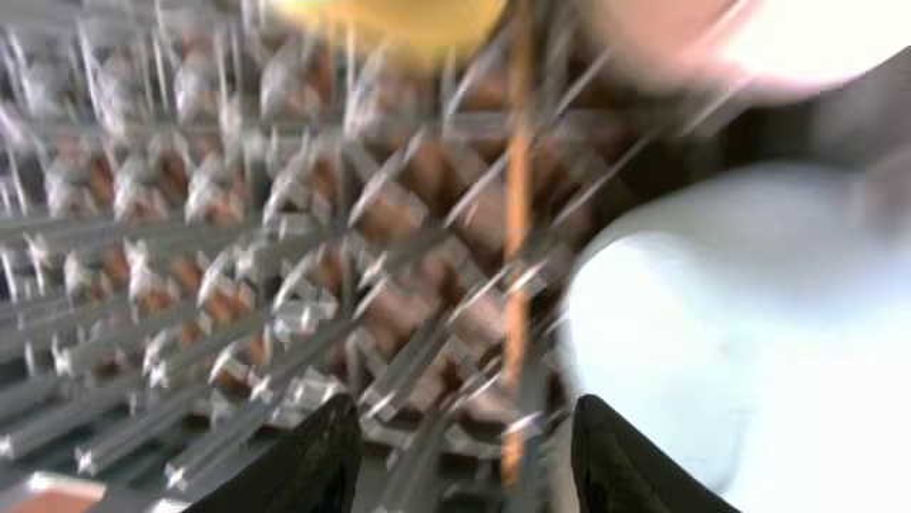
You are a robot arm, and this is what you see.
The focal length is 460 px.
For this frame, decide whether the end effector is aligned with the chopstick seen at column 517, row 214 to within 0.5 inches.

no

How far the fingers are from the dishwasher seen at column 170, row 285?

11 inches

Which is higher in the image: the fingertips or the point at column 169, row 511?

the fingertips

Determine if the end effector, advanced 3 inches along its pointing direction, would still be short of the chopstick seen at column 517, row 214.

yes

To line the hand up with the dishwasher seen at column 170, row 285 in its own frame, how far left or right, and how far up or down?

left 7 inches; down 3 inches

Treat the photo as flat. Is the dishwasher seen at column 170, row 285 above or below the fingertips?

above

